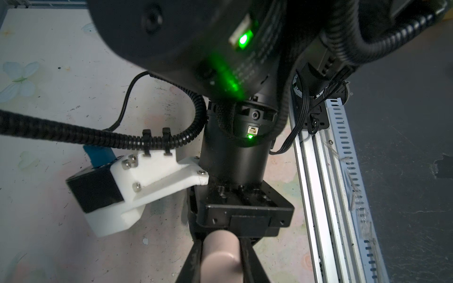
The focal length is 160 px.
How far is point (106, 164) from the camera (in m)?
0.117
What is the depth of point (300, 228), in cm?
30.7
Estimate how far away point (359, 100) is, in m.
0.381
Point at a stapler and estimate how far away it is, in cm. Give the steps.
Location: (220, 262)
Edge pixels: (201, 256), (240, 256)
Apparent size = 240 - 201 = 39 px
Physical size ≈ 2.0 cm
Distance = focal length · physical size / apparent size = 160 · 2.0 / 39 = 8.2 cm
